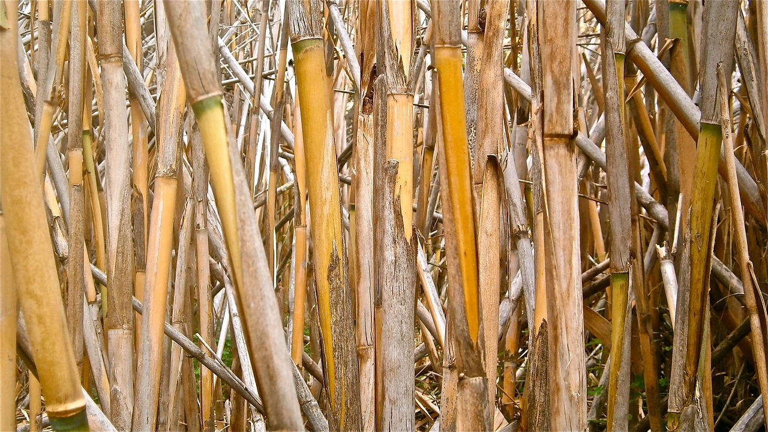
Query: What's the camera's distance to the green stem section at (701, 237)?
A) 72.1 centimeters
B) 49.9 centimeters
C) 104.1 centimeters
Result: A
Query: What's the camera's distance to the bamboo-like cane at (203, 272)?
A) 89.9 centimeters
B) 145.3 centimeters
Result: A
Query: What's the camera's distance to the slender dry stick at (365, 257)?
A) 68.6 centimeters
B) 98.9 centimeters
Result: A
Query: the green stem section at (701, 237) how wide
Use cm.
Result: 1.6 centimeters
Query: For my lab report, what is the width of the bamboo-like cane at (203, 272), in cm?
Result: 1.3 centimeters
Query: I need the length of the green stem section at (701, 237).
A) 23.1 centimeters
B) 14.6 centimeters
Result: A
